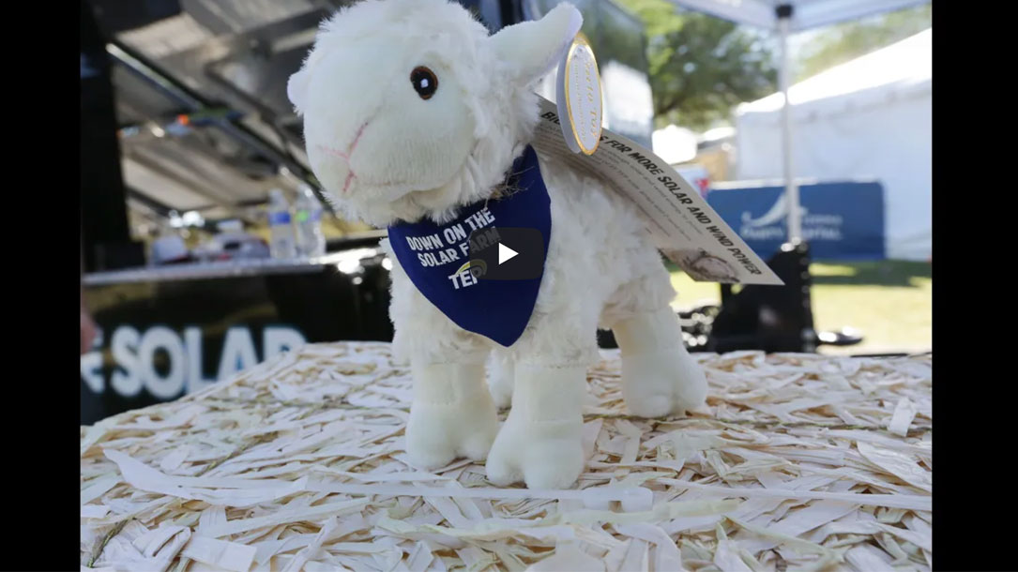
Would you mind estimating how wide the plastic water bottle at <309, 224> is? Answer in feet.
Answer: 0.2 feet
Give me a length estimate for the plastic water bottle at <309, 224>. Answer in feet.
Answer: 0.6 feet
